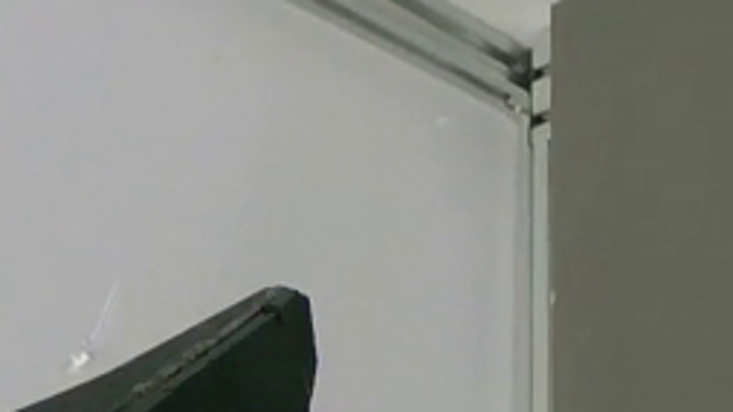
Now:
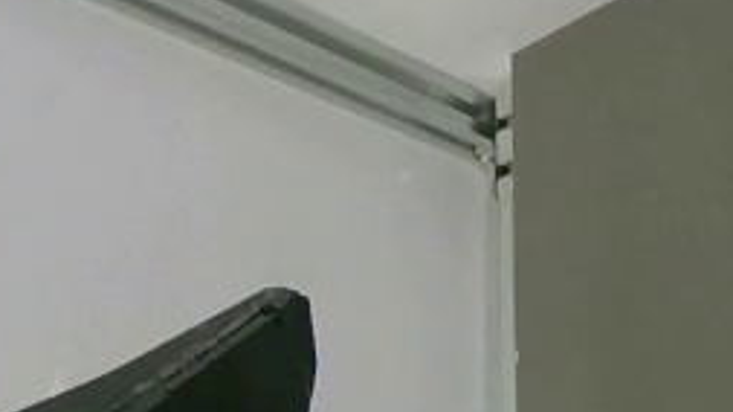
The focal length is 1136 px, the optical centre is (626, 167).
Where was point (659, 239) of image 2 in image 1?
[699, 186]
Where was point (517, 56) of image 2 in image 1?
[556, 8]
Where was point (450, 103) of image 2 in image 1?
[486, 50]
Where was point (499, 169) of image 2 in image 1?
[534, 118]
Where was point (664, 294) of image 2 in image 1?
[704, 239]
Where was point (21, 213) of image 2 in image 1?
[77, 134]
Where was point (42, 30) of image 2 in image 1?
out of view
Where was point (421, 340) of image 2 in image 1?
[454, 282]
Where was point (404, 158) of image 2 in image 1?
[440, 103]
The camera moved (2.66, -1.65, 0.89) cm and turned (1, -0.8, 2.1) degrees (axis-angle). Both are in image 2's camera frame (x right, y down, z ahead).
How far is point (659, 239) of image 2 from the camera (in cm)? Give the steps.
Match in image 1: (699, 186)
Lens distortion: small
Corrected for the turn = (699, 186) rotated by (-1, 0.8, -2.1) degrees = (716, 203)
Parallax in x = 716 - 659 = 57 px
Pixels from centre = 716 - 626 = 90 px
Depth = (focal length · move right - pixels from centre · move ahead) / parallax = (1136 · 2.66 - 90 · 0.89) / 57 = (3021.76 - 80.1) / 57 = 2941.66 / 57 = 51.6 cm
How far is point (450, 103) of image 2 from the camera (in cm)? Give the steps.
Match in image 1: (486, 50)
Lens distortion: small
Corrected for the turn = (486, 50) rotated by (-1, 0.8, -2.1) degrees = (498, 75)
Parallax in x = 498 - 450 = 48 px
Pixels from centre = 498 - 626 = -128 px
Depth = (focal length · move right - pixels from centre · move ahead) / parallax = (1136 · 2.66 - (-128) · 0.89) / 48 = (3021.76 - (-113.92)) / 48 = 3135.68 / 48 = 65.3 cm
